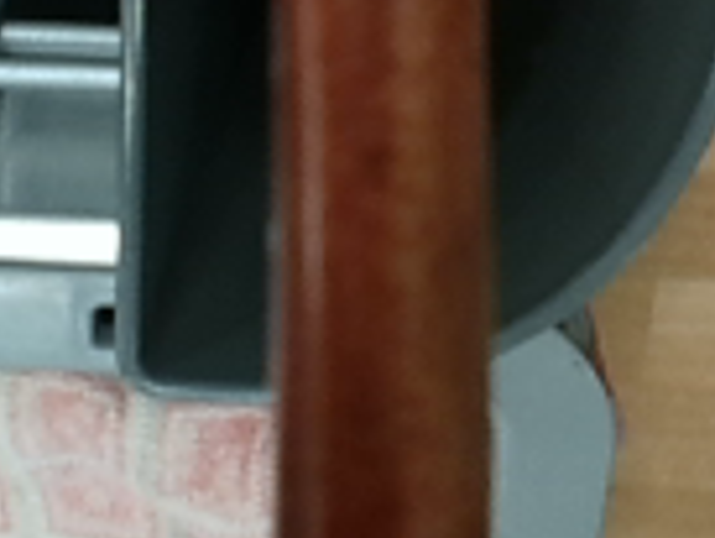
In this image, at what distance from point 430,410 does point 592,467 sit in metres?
0.124

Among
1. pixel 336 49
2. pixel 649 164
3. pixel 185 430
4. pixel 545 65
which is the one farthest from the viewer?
pixel 185 430

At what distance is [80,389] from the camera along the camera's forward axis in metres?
0.219

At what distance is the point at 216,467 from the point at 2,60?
2.52 inches

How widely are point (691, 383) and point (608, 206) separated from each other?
0.204 metres

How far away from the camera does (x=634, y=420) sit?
355mm

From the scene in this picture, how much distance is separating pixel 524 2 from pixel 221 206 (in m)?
0.049

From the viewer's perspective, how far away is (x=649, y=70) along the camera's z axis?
0.155 meters

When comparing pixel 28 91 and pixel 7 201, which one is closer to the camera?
pixel 7 201

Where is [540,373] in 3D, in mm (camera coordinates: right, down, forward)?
(23, 13, 202)

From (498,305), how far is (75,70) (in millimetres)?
86

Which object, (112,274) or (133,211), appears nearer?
(133,211)

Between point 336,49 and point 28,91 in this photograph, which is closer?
point 336,49

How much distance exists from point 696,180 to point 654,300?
29 millimetres

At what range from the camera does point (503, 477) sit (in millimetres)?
211

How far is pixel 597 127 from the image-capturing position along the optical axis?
164 mm

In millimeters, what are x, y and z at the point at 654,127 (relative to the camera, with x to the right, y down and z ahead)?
(28, -13, 150)

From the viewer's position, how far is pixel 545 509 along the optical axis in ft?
0.700

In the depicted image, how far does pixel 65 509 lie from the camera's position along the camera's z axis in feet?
0.791

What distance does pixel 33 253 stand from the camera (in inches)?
7.54

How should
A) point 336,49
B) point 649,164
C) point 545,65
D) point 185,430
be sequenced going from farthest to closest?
1. point 185,430
2. point 545,65
3. point 649,164
4. point 336,49

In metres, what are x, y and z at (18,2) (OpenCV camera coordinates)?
(-0.053, -0.042, 0.246)

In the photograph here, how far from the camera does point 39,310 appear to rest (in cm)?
19.6
